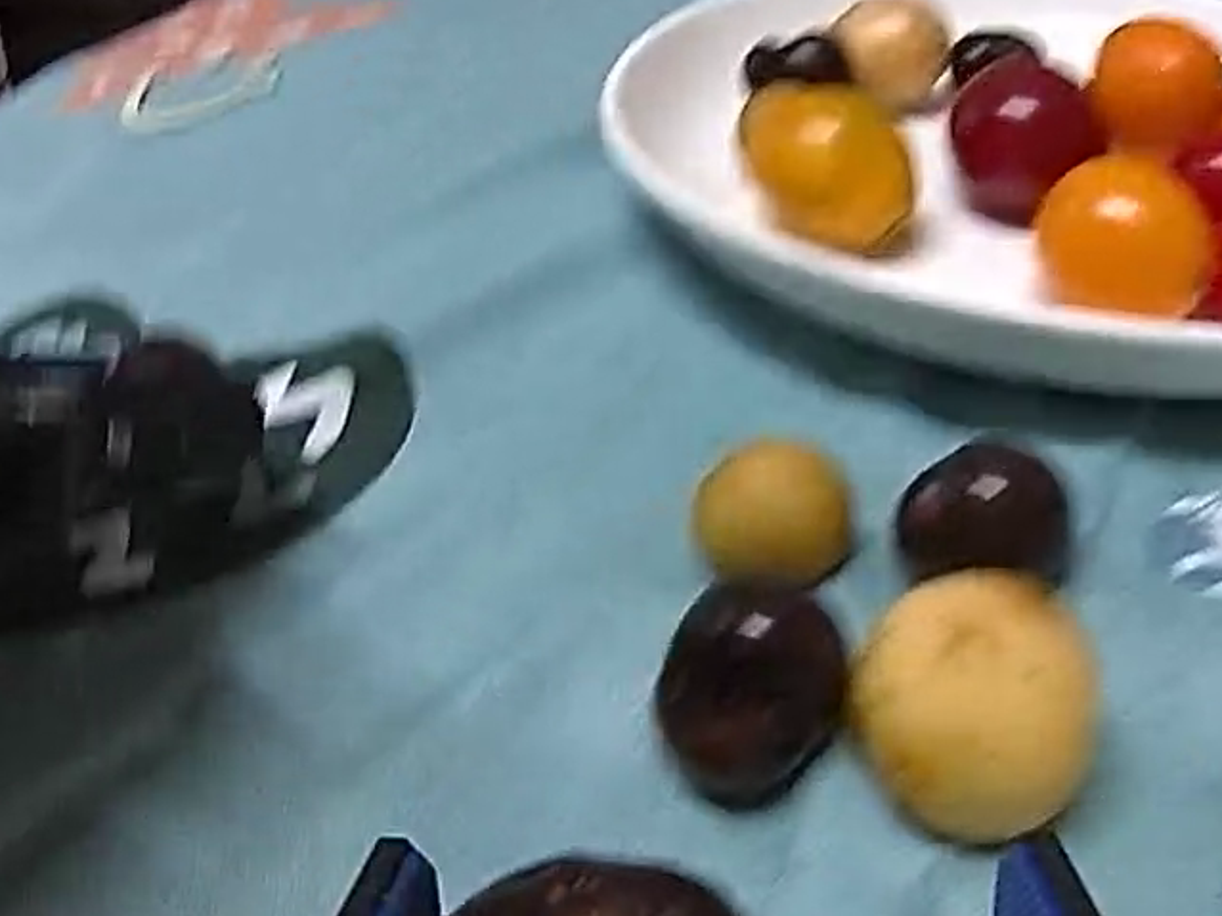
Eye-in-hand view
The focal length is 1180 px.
Question: Which half of the photo would a careless crop have to discard to lose the part of the white plate at [1201, 362], left or right?
Answer: right

Question: Would the white plate at [1201, 362] sit on the left once the photo is rotated through 180 degrees?
Answer: yes

